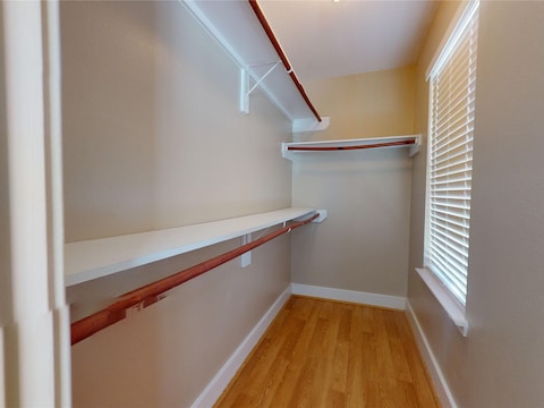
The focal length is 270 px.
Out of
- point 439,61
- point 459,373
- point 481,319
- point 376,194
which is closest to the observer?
point 481,319

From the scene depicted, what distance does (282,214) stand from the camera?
190 centimetres

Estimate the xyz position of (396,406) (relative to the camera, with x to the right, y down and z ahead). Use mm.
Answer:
(644, 1058, 1446)

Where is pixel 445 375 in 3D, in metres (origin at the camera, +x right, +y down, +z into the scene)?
(0.88, 0.88, 1.43)

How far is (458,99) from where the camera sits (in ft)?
4.68

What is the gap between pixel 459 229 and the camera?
4.50 ft

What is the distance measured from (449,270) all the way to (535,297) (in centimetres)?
78

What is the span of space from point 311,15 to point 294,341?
2.23 m

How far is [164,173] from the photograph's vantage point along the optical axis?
3.30ft

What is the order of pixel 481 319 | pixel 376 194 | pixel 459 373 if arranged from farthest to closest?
pixel 376 194
pixel 459 373
pixel 481 319

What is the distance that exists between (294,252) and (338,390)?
56.9 inches

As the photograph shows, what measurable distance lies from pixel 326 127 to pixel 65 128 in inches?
94.0

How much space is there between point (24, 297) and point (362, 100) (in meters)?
2.83

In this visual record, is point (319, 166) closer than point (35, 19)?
No

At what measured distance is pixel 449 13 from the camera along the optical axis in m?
1.50

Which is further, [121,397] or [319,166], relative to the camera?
[319,166]

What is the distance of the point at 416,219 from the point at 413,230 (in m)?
0.17

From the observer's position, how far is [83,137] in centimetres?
69

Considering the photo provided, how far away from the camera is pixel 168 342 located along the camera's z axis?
105cm

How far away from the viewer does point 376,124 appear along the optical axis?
258cm

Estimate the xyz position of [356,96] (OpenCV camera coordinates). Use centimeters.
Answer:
(80, -103, 262)

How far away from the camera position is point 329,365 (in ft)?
5.69

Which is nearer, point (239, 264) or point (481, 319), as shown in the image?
point (481, 319)
